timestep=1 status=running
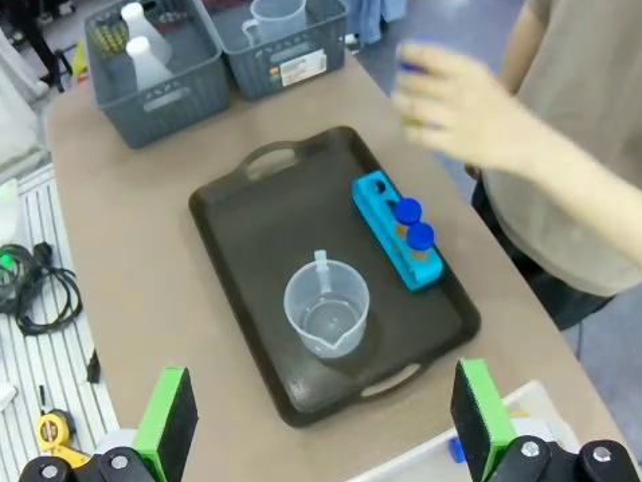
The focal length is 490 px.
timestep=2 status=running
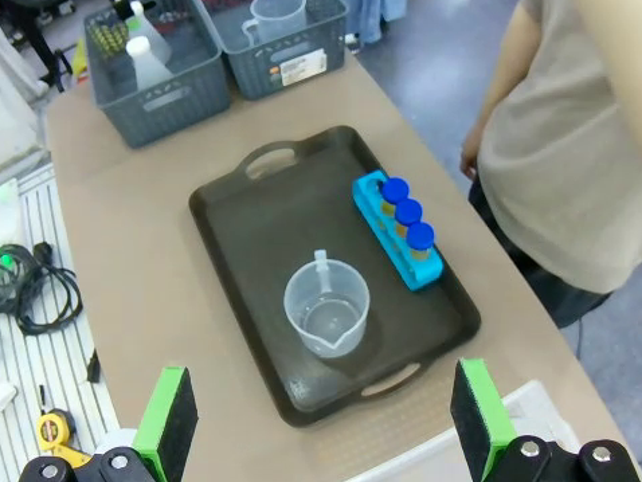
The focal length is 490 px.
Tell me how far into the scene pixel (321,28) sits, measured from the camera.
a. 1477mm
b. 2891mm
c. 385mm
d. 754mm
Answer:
d
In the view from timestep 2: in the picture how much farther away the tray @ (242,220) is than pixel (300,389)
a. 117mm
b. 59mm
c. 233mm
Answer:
a
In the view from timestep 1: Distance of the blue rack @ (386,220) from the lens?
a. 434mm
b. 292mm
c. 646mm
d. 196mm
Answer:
c
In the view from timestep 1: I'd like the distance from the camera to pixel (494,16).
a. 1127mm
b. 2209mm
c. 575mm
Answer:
b
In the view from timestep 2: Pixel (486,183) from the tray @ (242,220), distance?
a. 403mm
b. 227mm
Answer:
a
